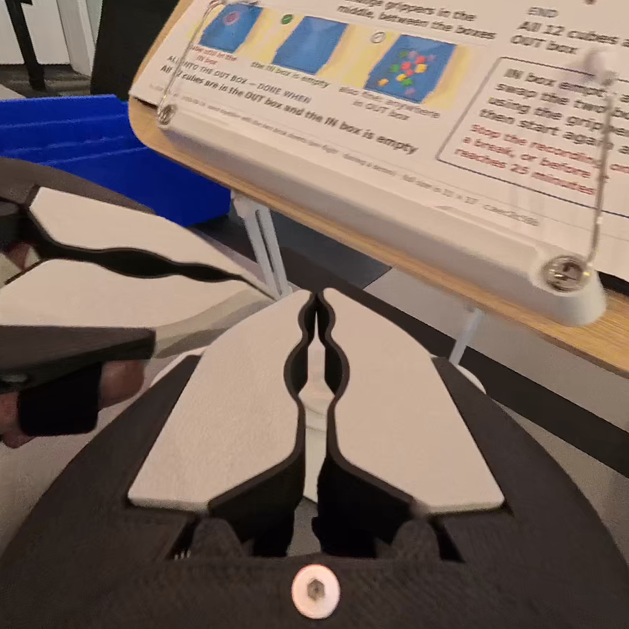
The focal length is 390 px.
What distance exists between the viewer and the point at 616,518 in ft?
0.810

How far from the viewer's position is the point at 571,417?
311 mm

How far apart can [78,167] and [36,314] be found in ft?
0.950

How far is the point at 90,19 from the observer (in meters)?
4.205

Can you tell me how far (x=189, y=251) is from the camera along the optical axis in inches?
5.93

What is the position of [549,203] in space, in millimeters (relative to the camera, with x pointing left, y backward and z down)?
(-82, -137, -39)

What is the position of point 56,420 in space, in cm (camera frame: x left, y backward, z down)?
(8.5, -12.8, 3.5)

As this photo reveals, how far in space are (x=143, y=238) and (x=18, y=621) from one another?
12.0 centimetres

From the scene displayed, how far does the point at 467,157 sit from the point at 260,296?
0.098 metres

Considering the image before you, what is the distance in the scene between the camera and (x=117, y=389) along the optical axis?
0.134m

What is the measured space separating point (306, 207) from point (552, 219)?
0.096 meters

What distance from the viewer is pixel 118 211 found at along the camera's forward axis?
0.489 ft

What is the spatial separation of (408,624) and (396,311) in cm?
35.9

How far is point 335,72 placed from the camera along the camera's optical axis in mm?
187

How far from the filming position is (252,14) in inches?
8.64

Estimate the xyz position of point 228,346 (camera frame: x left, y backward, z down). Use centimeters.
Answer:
(2.2, -9.9, 0.8)

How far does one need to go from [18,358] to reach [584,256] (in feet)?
0.554

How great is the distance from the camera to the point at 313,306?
0.390 feet
